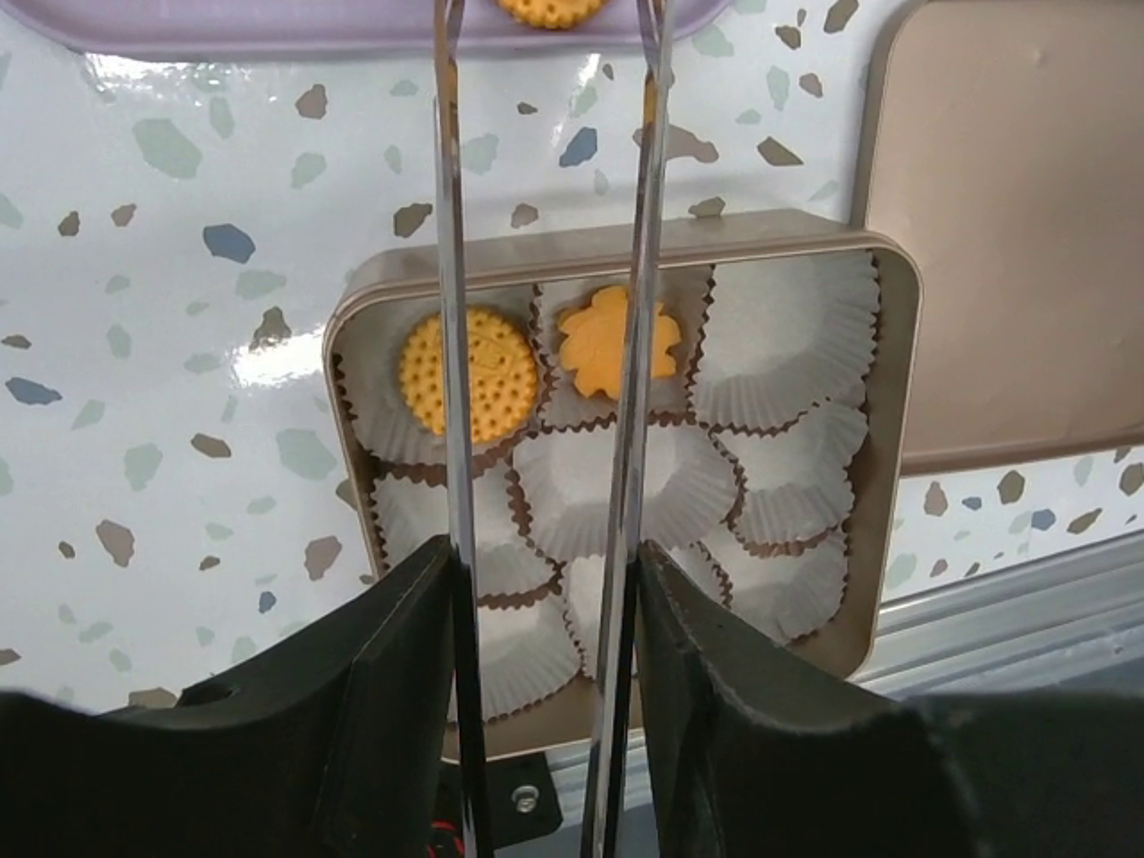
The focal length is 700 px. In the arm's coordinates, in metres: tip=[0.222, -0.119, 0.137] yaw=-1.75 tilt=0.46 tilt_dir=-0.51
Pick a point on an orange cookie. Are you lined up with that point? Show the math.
Orange cookie: pixel (503, 367)
Where the gripper would land: (508, 392)
Gap right in the picture ≈ -0.001 m
Gap up in the picture ≈ 0.008 m
Picture right, in the arm's axes = (cos(yaw), sin(yaw)) = (cos(-1.75), sin(-1.75)) = (-0.178, -0.984)
Picture up, in the arm's axes = (-sin(yaw), cos(yaw)) = (0.984, -0.178)
Move = gap right × picture right + gap up × picture up = -0.001 × (-0.178, -0.984) + 0.008 × (0.984, -0.178) = (0.008, 0.000) m
Goal = tip + move = (0.222, -0.119) + (0.008, 0.000) = (0.230, -0.119) m
Distance to move = √(0.008² + 0.000²) = 0.008 m
Lined up (within 0.02 m)? 0.008 < 0.02, so yes
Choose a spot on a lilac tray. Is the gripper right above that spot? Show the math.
Lilac tray: pixel (188, 31)
Where the gripper would land: (508, 392)
Gap right in the picture ≈ -0.088 m
Gap up in the picture ≈ 0.109 m
Picture right, in the arm's axes = (cos(yaw), sin(yaw)) = (cos(-1.75), sin(-1.75)) = (-0.178, -0.984)
Picture up, in the arm's axes = (-sin(yaw), cos(yaw)) = (0.984, -0.178)
Move = gap right × picture right + gap up × picture up = -0.088 × (-0.178, -0.984) + 0.109 × (0.984, -0.178) = (0.123, 0.067) m
Goal = tip + move = (0.222, -0.119) + (0.123, 0.067) = (0.345, -0.052) m
Distance to move = √(0.123² + 0.067²) = 0.140 m
Lined up (within 0.02 m)? 0.140 ≥ 0.02, so no
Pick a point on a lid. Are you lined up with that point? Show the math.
Lid: pixel (1003, 168)
Where the gripper would land: (508, 392)
Gap right in the picture ≈ 0.194 m
Gap up in the picture ≈ 0.072 m
Picture right, in the arm's axes = (cos(yaw), sin(yaw)) = (cos(-1.75), sin(-1.75)) = (-0.178, -0.984)
Picture up, in the arm's axes = (-sin(yaw), cos(yaw)) = (0.984, -0.178)
Move = gap right × picture right + gap up × picture up = 0.194 × (-0.178, -0.984) + 0.072 × (0.984, -0.178) = (0.036, -0.204) m
Goal = tip + move = (0.222, -0.119) + (0.036, -0.204) = (0.258, -0.323) m
Distance to move = √(0.036² + (-0.204)²) = 0.207 m
Lined up (within 0.02 m)? 0.207 ≥ 0.02, so no
